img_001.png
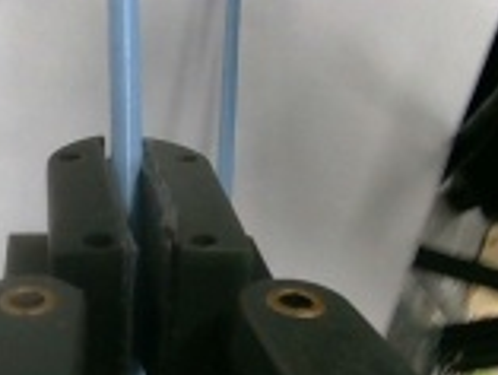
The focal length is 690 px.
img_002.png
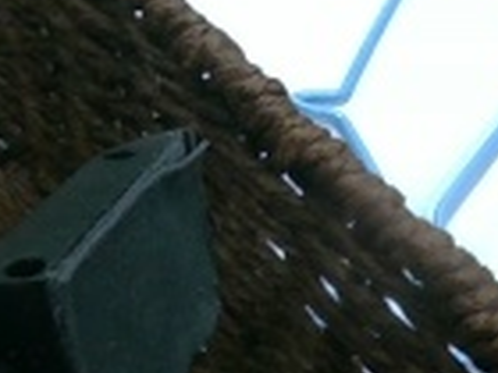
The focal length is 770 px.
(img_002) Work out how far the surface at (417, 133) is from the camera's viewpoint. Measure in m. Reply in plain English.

In camera coordinates, the surface at (417, 133) has a depth of 0.292 m.

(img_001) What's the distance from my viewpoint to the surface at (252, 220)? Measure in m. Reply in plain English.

Looking through the camera, the surface at (252, 220) is about 0.205 m away.

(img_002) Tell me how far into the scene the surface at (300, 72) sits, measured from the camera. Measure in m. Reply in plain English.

The surface at (300, 72) lies at roughly 0.301 m from the camera.

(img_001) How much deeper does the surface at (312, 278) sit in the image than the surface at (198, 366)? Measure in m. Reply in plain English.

The depth of the surface at (312, 278) exceeds that of the surface at (198, 366) by 0.127 m.

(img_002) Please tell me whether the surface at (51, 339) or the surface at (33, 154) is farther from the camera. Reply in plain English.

Comparing the surface at (51, 339) with the surface at (33, 154), the object at greater depth is the surface at (33, 154).

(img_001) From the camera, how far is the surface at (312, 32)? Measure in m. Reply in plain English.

The distance between the camera and the surface at (312, 32) comes out to 0.262 m.

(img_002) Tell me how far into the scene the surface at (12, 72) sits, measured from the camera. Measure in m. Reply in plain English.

From where the picture was taken, the surface at (12, 72) is about 0.220 m away.

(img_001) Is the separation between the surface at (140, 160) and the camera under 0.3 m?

yes

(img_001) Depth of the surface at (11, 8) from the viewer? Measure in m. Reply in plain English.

From the lens, the surface at (11, 8) is about 0.166 m away.

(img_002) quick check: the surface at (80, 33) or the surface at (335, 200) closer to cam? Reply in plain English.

Of the surface at (80, 33) and the surface at (335, 200), the lower depth value goes to the surface at (335, 200).

